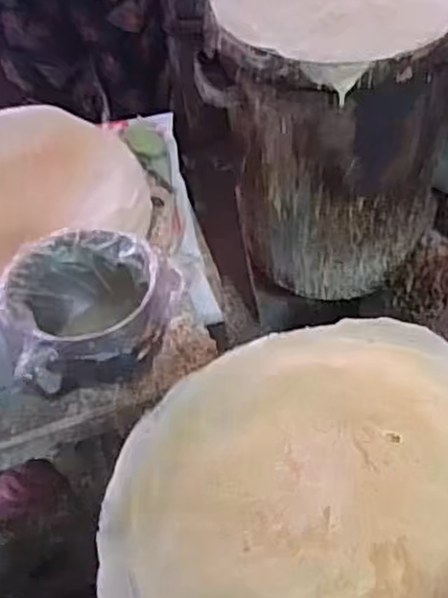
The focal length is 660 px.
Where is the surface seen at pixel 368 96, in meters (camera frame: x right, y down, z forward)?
(0.207, -0.274, 0.972)

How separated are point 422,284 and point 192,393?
736 mm

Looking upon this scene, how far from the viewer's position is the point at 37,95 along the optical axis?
62.75 inches

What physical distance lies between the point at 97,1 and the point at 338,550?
122.4 cm

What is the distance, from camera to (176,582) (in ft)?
1.661

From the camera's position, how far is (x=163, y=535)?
1.754 feet

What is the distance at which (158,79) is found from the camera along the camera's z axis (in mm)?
1574

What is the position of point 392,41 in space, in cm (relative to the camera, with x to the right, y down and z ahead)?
(23.5, -34.1, 95.7)

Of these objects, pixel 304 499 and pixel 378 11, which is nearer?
pixel 304 499

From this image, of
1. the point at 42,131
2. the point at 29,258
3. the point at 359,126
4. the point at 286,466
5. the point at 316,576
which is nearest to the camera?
the point at 316,576

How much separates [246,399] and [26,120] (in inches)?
26.45

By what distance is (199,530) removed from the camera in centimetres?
53.2

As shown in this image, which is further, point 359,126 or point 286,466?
point 359,126

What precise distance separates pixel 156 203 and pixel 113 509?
0.610 metres

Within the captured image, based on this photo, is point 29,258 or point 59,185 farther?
point 59,185

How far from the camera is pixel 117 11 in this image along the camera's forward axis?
144.1cm

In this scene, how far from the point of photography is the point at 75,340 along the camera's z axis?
655 millimetres

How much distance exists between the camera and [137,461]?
58.6cm

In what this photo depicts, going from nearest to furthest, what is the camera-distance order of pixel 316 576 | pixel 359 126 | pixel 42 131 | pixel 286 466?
1. pixel 316 576
2. pixel 286 466
3. pixel 359 126
4. pixel 42 131

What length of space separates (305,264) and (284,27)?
0.407 metres

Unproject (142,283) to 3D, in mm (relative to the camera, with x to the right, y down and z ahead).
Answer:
(-79, -10, 712)

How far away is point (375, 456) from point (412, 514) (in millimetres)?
62

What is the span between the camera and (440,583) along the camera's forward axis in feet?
1.562
